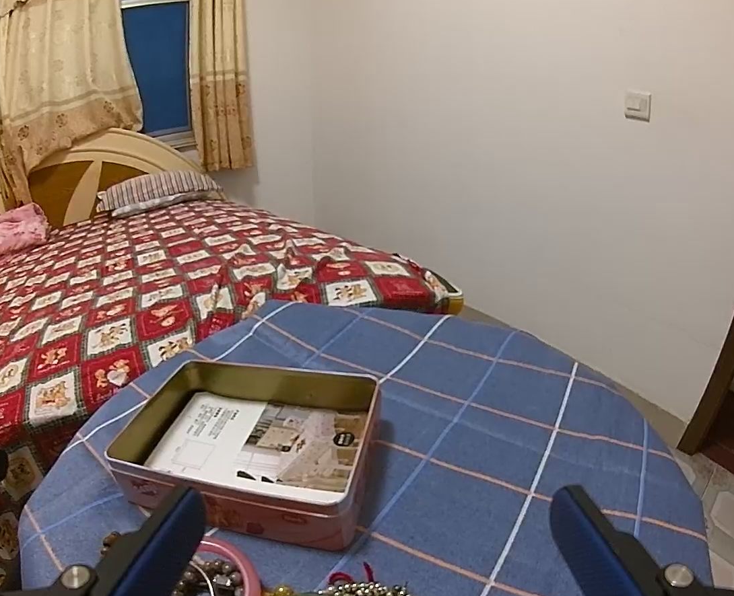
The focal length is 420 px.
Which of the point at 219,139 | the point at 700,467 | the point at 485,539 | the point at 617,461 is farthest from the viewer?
the point at 219,139

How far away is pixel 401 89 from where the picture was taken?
183.0cm

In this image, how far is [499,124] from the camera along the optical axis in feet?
4.749

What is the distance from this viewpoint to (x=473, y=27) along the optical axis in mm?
1396

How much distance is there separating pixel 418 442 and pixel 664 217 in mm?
1172

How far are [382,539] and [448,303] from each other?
551mm

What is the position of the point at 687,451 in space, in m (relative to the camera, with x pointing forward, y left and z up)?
(1.045, -1.129, -0.479)

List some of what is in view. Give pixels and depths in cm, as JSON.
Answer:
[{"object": "open pink tin", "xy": [279, 522], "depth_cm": 23.5}, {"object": "round blue checked table", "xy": [522, 451], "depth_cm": 32.4}]

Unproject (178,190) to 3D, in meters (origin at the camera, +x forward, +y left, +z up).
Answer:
(1.893, 0.944, 0.579)

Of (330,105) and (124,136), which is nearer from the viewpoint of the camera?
(124,136)

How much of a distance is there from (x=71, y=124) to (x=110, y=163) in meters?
0.348

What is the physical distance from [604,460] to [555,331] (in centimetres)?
127.7

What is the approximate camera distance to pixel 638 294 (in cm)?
115.1

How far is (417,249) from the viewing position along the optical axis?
2015mm

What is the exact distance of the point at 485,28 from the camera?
1.354 metres

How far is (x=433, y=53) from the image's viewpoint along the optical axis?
160.1cm

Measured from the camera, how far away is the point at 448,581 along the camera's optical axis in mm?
213

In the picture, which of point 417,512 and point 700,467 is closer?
point 417,512
